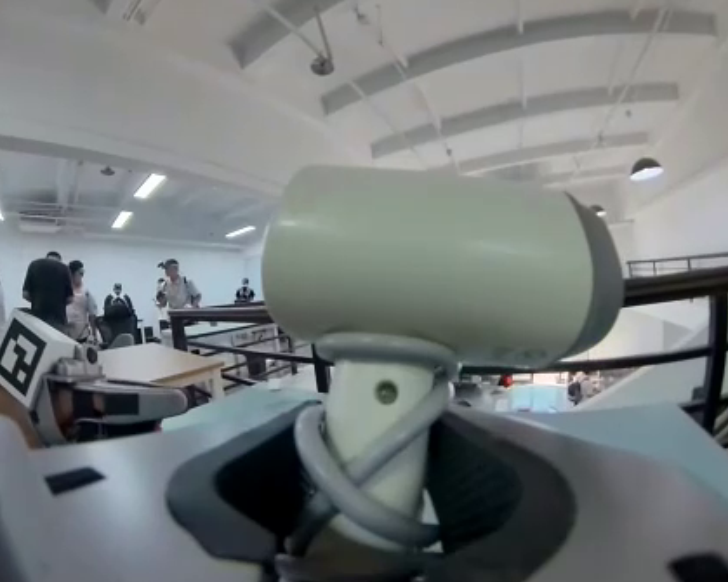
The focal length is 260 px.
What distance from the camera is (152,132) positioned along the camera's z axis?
1.667 m

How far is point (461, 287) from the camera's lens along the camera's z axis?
0.239 ft

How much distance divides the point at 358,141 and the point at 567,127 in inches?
161.24

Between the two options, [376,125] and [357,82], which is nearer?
[357,82]

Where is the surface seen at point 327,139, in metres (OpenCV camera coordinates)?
(-0.598, -2.406, 3.794)

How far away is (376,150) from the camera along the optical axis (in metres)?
4.852

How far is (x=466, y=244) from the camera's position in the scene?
7.2 centimetres

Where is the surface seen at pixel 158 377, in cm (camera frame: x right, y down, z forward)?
(-93.0, 40.6, 100.7)

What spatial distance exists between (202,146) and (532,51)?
4.129m

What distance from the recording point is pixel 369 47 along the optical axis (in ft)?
7.980

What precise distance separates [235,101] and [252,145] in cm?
54.0

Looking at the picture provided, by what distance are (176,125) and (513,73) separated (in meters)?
4.308

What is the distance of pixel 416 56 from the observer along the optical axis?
8.683ft

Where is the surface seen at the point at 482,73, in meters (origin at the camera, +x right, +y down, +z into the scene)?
(1.670, -3.067, 2.831)

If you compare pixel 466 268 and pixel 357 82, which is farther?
pixel 357 82

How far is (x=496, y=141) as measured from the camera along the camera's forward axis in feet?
14.717

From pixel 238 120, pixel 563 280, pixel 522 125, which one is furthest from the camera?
pixel 522 125

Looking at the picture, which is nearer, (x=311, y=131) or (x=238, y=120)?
(x=238, y=120)

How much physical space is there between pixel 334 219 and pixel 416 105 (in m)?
4.690

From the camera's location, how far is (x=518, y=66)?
259.1 centimetres

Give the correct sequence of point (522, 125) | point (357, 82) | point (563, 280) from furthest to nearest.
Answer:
point (522, 125) > point (357, 82) > point (563, 280)

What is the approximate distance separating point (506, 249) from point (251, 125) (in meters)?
3.401

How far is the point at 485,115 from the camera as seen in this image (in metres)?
3.700
